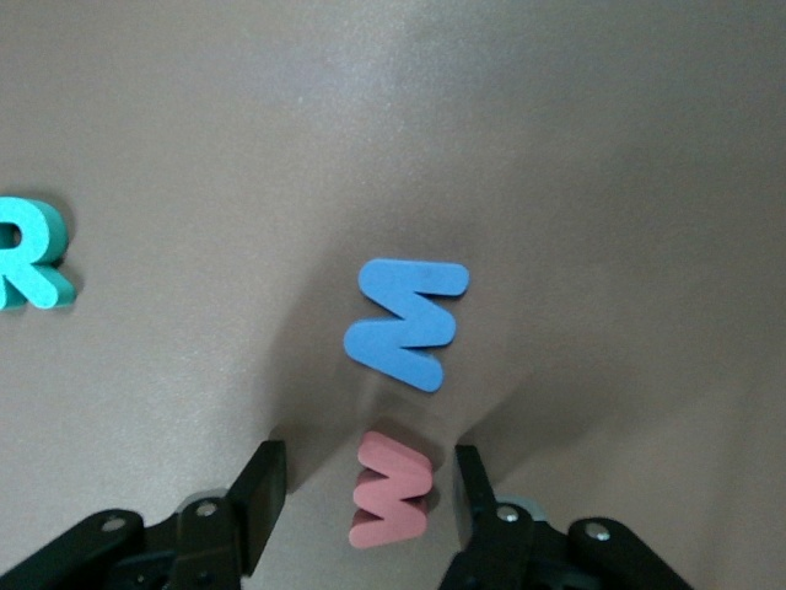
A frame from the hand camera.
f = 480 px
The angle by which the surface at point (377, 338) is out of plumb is 89 deg.
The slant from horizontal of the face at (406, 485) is 2 deg.
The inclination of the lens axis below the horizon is 83 deg.
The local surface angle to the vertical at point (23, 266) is 89 deg.
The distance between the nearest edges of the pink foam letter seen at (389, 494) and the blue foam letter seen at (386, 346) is 19 millimeters.
